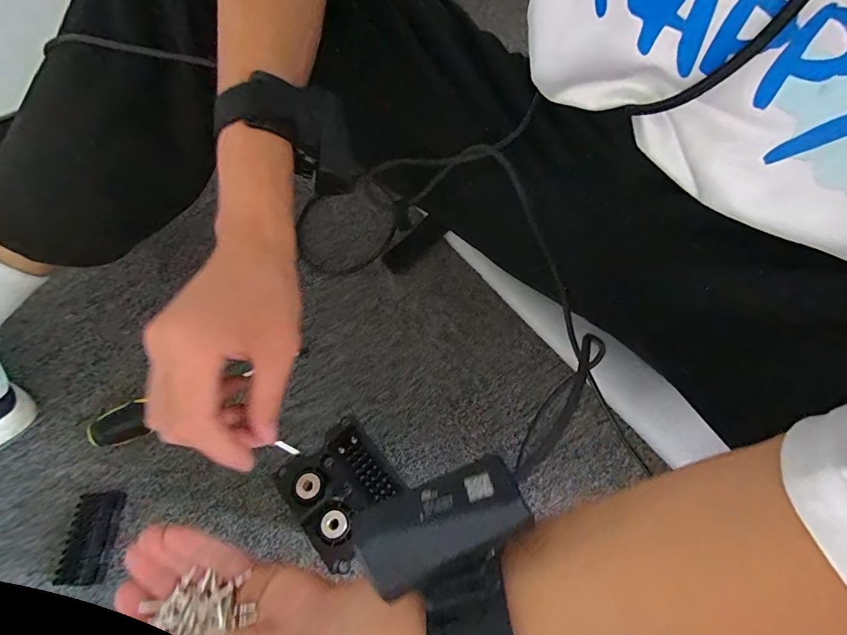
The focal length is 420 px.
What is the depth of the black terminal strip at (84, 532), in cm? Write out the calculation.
Edge pixels: (107, 490), (75, 586)
Actual size: about 8.5 cm
Size in pixels = sqrt((107 - 75)^2 + (586 - 490)^2) = 101 px
Depth = focal length * actual size / size in pixels = 420 * 8.5 / 101 = 35.3 cm
